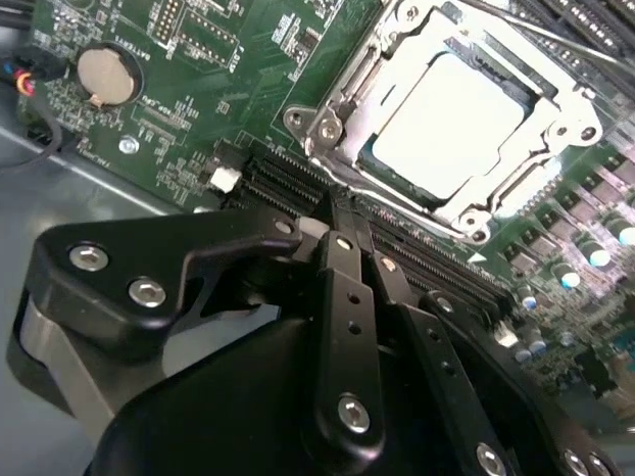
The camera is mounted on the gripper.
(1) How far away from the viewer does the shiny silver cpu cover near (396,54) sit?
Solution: About 13.3 cm.
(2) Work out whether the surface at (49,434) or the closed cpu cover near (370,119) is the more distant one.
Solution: I think the surface at (49,434).
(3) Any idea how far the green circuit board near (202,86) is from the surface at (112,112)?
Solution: Estimated: 3.9 cm.
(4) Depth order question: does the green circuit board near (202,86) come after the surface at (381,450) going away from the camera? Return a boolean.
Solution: True
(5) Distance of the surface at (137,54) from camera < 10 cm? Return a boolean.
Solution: False
